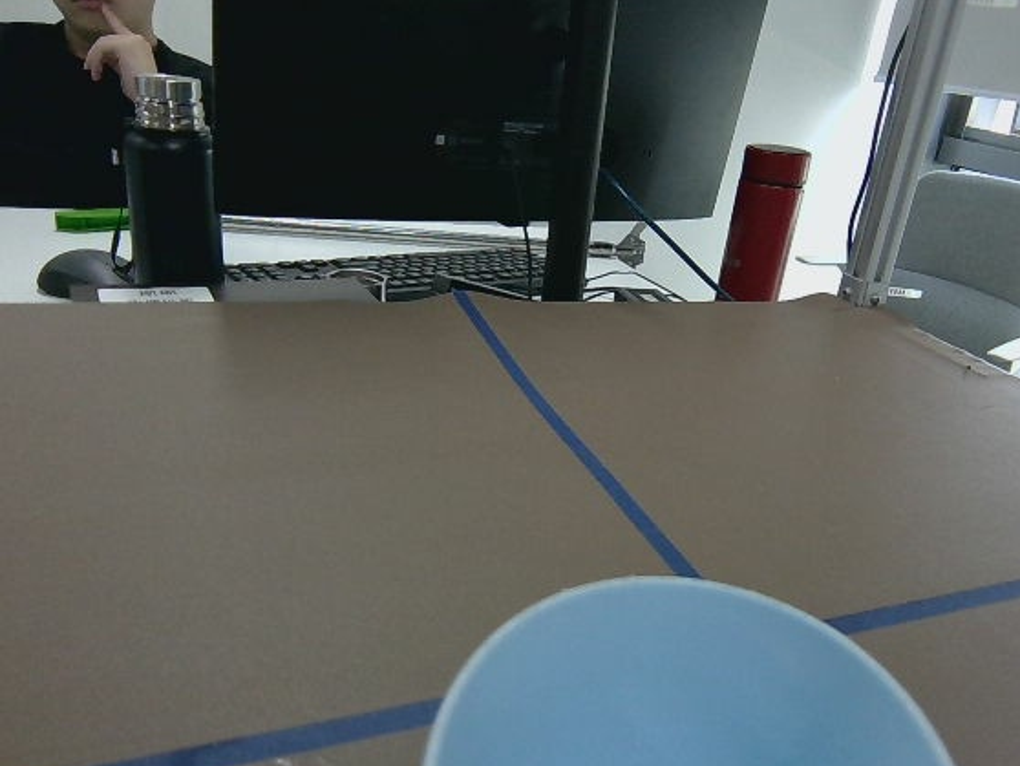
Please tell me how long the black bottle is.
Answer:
~6.3 inches.
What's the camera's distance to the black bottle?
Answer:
~26.3 inches.
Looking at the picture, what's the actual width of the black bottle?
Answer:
~2.5 inches.
